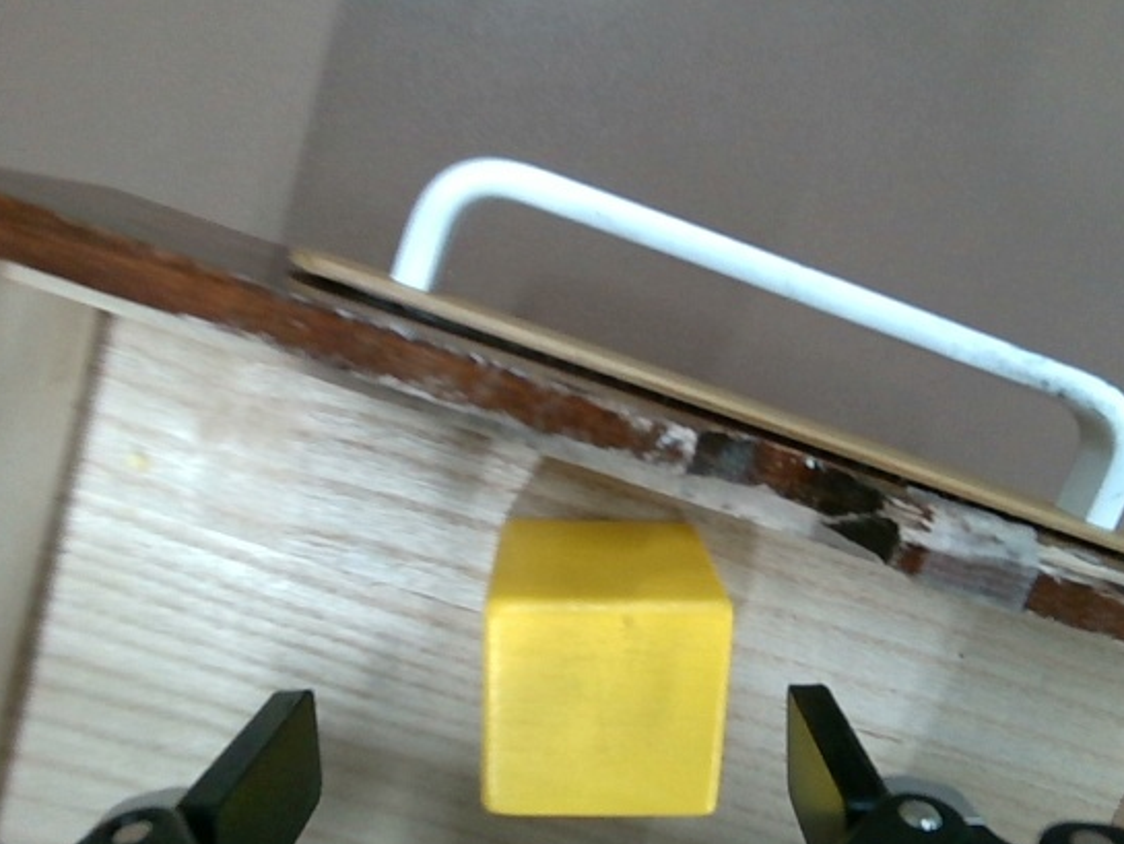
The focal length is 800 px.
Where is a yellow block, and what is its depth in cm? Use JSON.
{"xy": [607, 613], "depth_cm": 15.3}
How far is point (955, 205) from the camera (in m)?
0.298
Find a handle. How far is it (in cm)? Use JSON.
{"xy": [1102, 479], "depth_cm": 17.5}
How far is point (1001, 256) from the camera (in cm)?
30.4
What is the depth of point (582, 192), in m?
0.157
